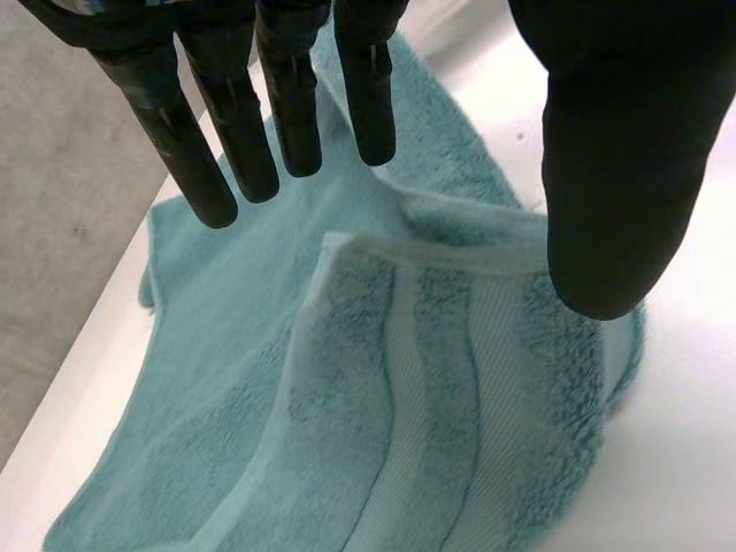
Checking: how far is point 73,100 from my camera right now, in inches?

Approximately 29.9 in.

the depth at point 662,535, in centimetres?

Around 18.3 cm.

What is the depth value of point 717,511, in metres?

Its depth is about 0.179 m.

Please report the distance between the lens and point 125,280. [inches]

Close to 26.5 in.

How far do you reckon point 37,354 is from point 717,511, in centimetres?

About 74.1 cm apart.

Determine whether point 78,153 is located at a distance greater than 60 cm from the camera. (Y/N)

Y

